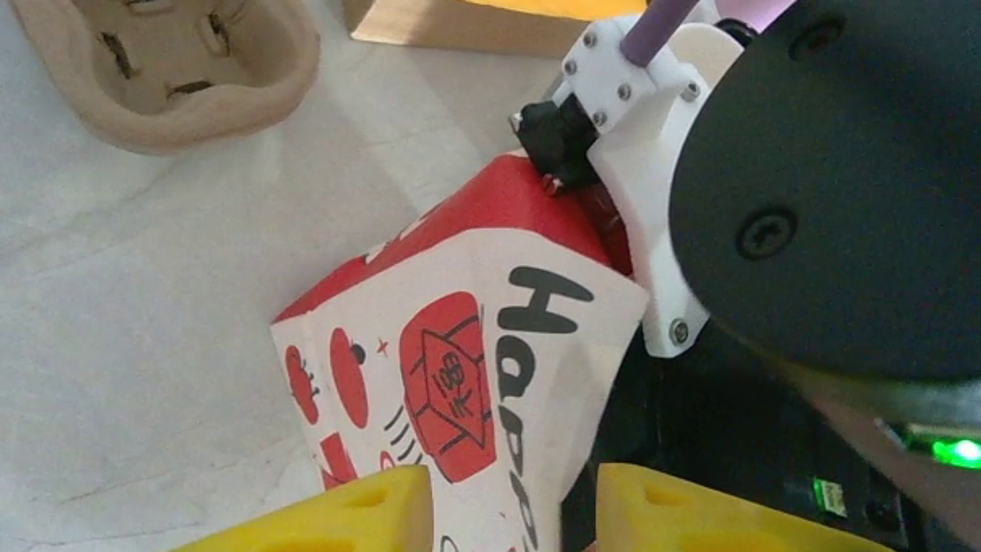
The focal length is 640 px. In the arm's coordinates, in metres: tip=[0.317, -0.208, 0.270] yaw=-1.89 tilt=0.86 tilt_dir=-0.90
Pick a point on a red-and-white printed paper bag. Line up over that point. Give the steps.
Red-and-white printed paper bag: pixel (471, 355)
Going straight down, the gripper lands at: (226, 435)
Error right in the picture: about 0.025 m
Error up in the picture: about 0.025 m
Picture right, in the arm's axes = (cos(yaw), sin(yaw)) = (cos(-1.89), sin(-1.89)) = (-0.314, -0.949)
Picture up, in the arm's axes = (-sin(yaw), cos(yaw)) = (0.949, -0.314)
Move = error right * picture right + error up * picture up = 0.025 * (-0.314, -0.949) + 0.025 * (0.949, -0.314) = (0.016, -0.032) m
New position = tip + move = (0.317, -0.208) + (0.016, -0.032) = (0.333, -0.240) m
Length of the move = sqrt(0.016^2 + (-0.032)^2) = 0.036 m
Lined up before the move (within 0.02 m)? 0.036 >= 0.02, so no
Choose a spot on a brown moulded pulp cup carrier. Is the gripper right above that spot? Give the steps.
Brown moulded pulp cup carrier: pixel (154, 13)
Going straight down, the gripper lands at: (226, 435)
Error right in the picture: about -0.052 m
Error up in the picture: about 0.190 m
Picture right, in the arm's axes = (cos(yaw), sin(yaw)) = (cos(-1.89), sin(-1.89)) = (-0.314, -0.949)
Picture up, in the arm's axes = (-sin(yaw), cos(yaw)) = (0.949, -0.314)
Move = error right * picture right + error up * picture up = -0.052 * (-0.314, -0.949) + 0.190 * (0.949, -0.314) = (0.197, -0.010) m
New position = tip + move = (0.317, -0.208) + (0.197, -0.010) = (0.514, -0.218) m
Length of the move = sqrt(0.197^2 + (-0.010)^2) = 0.197 m
Lined up (within 0.02 m)? 0.197 >= 0.02, so no
